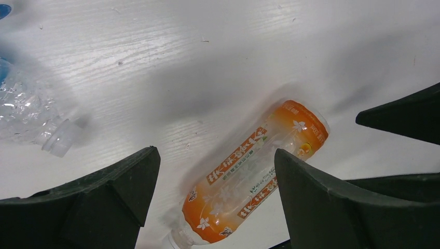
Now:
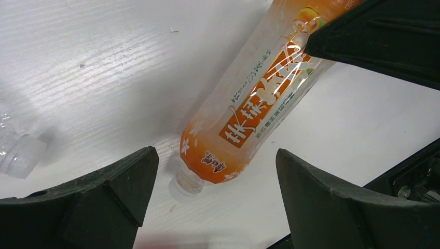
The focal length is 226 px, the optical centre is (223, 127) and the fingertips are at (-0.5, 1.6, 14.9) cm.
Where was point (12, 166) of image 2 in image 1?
[54, 145]
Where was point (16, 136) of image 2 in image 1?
[59, 120]
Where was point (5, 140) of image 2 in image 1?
[52, 123]
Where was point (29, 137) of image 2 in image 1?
[69, 121]
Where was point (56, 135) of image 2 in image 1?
[90, 122]
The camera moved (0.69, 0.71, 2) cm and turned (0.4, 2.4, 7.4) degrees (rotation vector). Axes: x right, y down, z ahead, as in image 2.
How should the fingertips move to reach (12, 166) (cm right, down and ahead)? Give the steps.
In image 1: (54, 145)
Lens distortion: small
With the camera's turn undone = (54, 145) rotated by (-0.4, -2.4, -7.4) degrees = (43, 170)
Shift in x = 43 − 12 = 31 px
Pixels from centre = 43 − 223 = -180 px
Depth = (focal length × move right − pixels from centre × move ahead) ÷ shift = (226 × 0.69 − (-180) × 2) ÷ 31 = (155.94 − (-360)) ÷ 31 = 515.94 ÷ 31 = 16.6 cm
Right of the camera ≈ -15.7 cm
Down from the camera ≈ 2.9 cm
From the fingertips = (right, down, depth) − fingertips = (-15.7, 2.9, 16.6) − (-0.5, 1.6, 14.9) = (-15.2, 1.3, 1.7) cm
Is that point where the fingertips would close? no
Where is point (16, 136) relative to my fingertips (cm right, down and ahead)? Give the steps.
In image 1: (59, 120)
Lens distortion: small
With the camera's turn undone = (59, 120) rotated by (-0.4, -2.4, -7.4) degrees = (45, 144)
Shift in x = 45 − 16 = 29 px
Pixels from centre = 45 − 223 = -178 px
Depth = (focal length × move right − pixels from centre × move ahead) ÷ shift = (226 × 0.69 − (-178) × 2) ÷ 29 = (155.94 − (-356)) ÷ 29 = 511.94 ÷ 29 = 17.7 cm
Right of the camera ≈ -16.4 cm
Down from the camera ≈ 0.8 cm
From the fingertips = (right, down, depth) − fingertips = (-16.4, 0.8, 17.7) − (-0.5, 1.6, 14.9) = (-15.9, -0.8, 2.8) cm
Is that point where the fingertips would close? no
